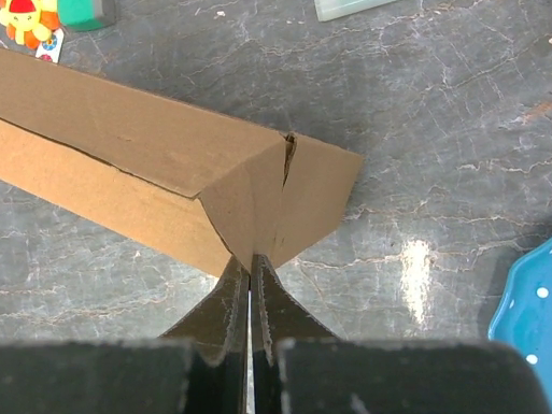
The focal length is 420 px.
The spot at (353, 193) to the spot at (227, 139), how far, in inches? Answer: ~8.4 inches
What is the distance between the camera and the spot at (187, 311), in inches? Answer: ~14.9 inches
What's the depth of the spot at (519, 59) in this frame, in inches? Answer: ~12.7 inches
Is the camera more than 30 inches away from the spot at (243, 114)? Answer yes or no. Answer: No
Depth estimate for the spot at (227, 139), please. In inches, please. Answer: ~6.0 inches
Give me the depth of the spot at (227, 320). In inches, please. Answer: ~3.4 inches
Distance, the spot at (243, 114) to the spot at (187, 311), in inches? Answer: ~7.2 inches
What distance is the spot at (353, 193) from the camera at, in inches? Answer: ~13.7 inches
